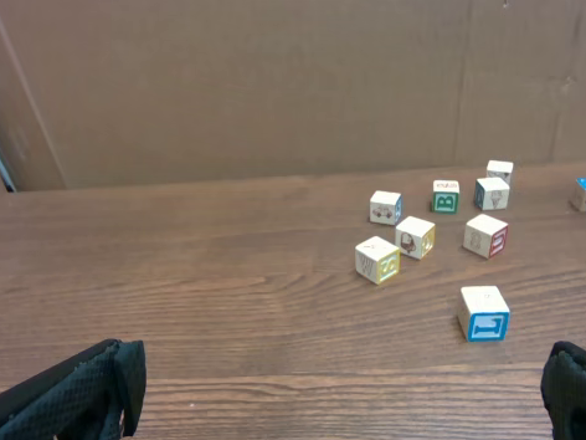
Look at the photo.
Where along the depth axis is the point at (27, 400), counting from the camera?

Roughly 7 cm

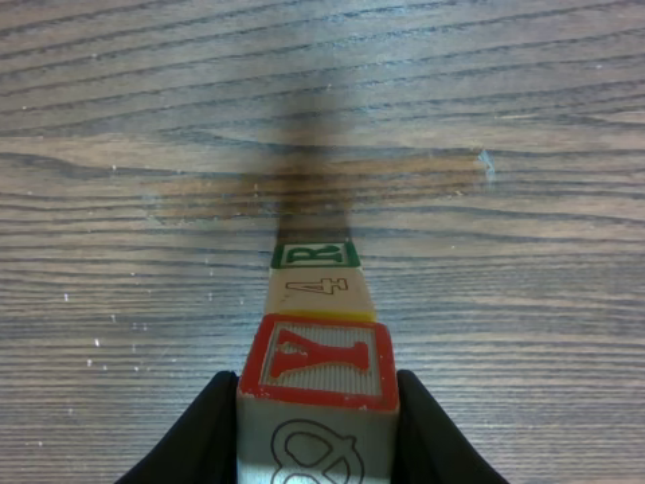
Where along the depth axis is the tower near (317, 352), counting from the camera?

Roughly 9 cm

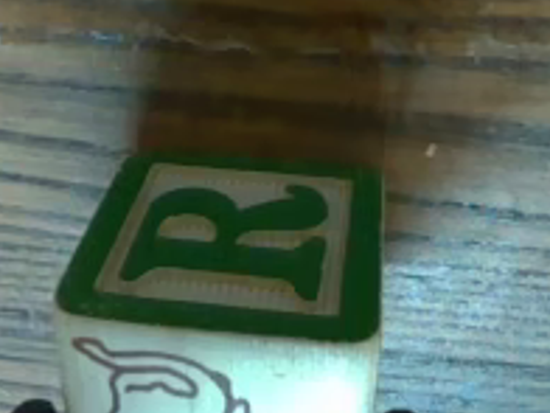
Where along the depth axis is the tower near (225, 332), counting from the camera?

Roughly 8 cm

